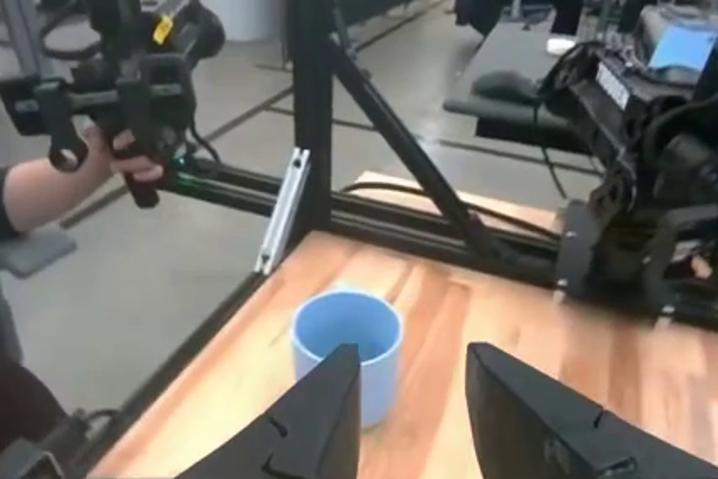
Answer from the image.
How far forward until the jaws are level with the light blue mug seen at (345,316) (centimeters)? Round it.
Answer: Still 32cm.
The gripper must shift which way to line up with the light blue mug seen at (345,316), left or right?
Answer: Left, judging by the image.
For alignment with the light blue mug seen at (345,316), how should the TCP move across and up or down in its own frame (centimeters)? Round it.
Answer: Go 2cm to the left and 14cm down.
